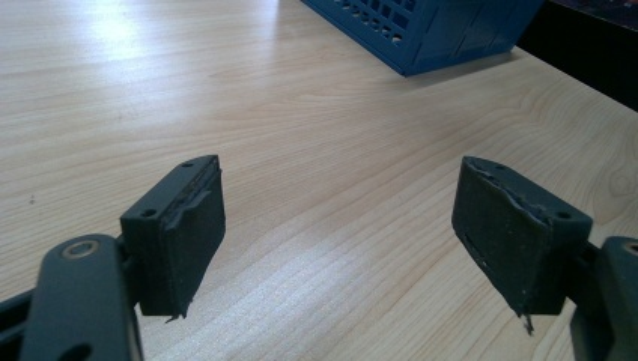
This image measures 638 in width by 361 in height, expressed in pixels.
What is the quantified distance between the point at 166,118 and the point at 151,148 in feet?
0.107

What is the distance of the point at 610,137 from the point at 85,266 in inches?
19.03

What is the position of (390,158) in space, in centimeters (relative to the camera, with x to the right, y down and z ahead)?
(5.7, -1.8, 26.2)

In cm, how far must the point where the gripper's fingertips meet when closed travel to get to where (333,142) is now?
15.5

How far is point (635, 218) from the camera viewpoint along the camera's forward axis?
0.900 feet

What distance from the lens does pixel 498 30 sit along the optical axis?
1.374 ft

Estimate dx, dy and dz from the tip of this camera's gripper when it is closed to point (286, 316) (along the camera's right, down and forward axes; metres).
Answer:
(-0.021, 0.073, 0.055)

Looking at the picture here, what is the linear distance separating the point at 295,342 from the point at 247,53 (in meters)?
0.272

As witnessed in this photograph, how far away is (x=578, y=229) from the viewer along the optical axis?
0.066 metres

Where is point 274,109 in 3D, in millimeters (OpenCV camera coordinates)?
(-37, -60, 274)

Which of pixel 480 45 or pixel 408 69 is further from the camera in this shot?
pixel 480 45

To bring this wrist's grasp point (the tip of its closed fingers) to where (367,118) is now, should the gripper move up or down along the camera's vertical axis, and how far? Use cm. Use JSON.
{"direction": "up", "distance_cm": 5.1}

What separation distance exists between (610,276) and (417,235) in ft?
0.517

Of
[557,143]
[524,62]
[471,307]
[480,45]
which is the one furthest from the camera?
[524,62]

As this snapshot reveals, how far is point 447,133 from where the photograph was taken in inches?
11.94

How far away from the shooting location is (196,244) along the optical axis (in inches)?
3.31

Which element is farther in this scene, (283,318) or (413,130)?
(413,130)

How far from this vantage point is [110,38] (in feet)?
0.966

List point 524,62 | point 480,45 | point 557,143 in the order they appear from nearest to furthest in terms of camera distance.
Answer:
1. point 557,143
2. point 480,45
3. point 524,62

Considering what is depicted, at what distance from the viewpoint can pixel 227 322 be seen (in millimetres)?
156

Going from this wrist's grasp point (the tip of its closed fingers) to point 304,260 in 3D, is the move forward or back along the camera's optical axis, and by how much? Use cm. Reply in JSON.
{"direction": "forward", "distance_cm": 7.8}

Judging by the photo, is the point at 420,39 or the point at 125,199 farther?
the point at 420,39

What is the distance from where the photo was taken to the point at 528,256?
0.237ft

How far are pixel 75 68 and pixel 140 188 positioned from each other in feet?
0.465

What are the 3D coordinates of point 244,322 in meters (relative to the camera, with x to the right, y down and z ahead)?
(-0.036, 0.069, 0.157)

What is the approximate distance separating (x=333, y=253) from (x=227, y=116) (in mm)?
138

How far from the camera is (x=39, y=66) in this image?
25.0 centimetres
